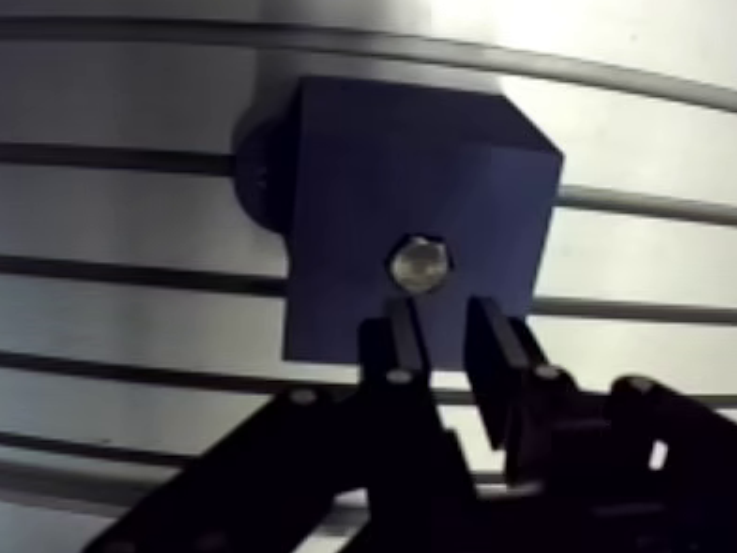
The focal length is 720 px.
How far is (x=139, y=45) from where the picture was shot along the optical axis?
23.9cm

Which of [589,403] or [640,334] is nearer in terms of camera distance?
[589,403]

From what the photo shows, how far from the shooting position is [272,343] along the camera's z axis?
30.1 cm

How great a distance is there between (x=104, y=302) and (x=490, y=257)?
0.546 ft

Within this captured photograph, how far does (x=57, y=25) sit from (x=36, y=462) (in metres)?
0.216

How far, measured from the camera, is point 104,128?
25.2cm

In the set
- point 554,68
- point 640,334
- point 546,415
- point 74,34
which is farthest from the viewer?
point 640,334

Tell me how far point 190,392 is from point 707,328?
242 mm

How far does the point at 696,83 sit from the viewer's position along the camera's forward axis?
0.854 feet

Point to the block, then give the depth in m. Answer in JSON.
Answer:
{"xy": [349, 179], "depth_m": 0.195}

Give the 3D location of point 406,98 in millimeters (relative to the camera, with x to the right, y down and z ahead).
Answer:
(13, -58, 230)

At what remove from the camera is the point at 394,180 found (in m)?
0.196

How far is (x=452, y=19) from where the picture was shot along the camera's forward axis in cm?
24.3

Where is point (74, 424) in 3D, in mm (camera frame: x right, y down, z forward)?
(-139, 71, 317)

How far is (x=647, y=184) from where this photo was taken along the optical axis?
0.911 feet

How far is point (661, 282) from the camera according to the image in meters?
0.300

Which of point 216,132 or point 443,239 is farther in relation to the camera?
point 216,132

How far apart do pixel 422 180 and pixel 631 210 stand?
132 millimetres
